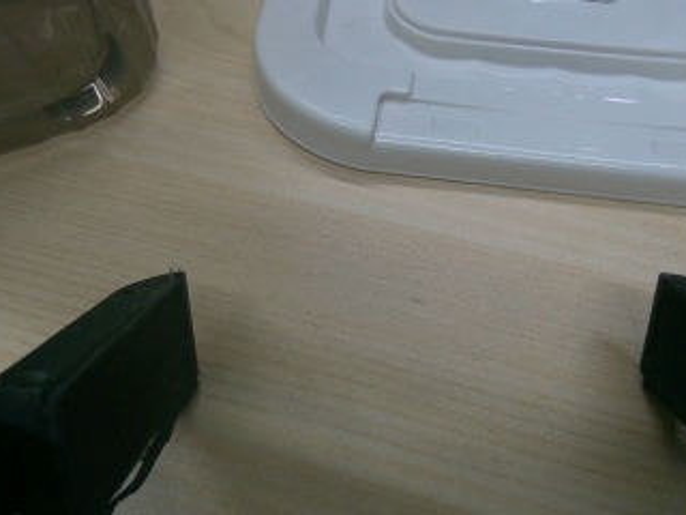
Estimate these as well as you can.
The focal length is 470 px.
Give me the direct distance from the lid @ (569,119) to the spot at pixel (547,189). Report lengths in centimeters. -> 1.8 centimeters.
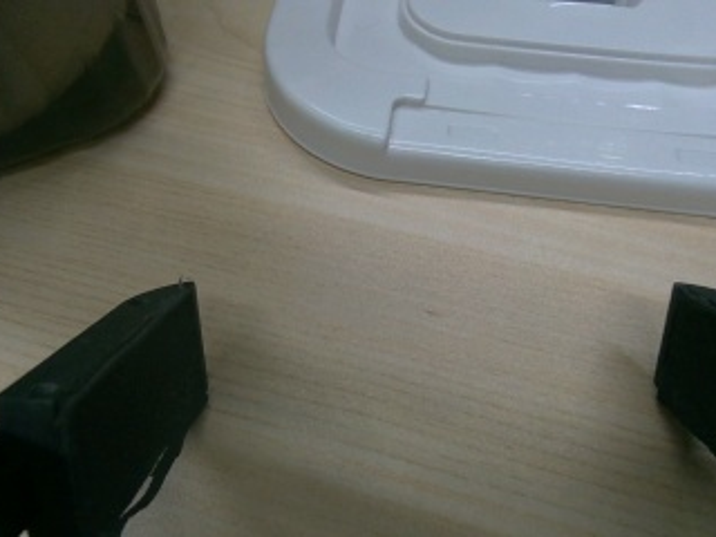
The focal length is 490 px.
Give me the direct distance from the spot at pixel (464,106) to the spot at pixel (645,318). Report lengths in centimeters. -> 6.5 centimeters.
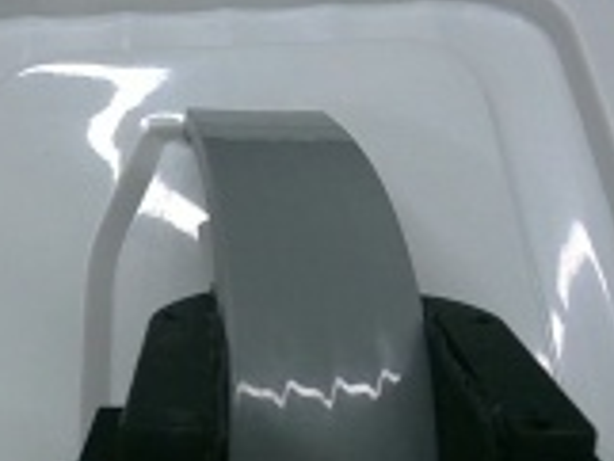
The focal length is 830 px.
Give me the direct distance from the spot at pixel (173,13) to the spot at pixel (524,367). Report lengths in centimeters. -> 12.2 centimeters.
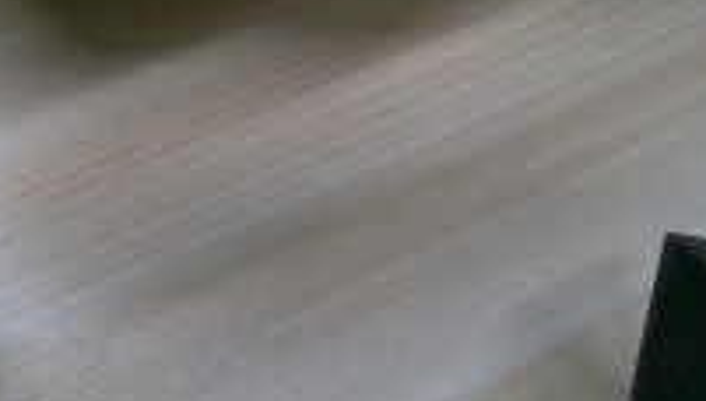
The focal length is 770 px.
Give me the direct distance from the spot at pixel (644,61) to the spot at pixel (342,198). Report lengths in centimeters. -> 5.6 centimeters.
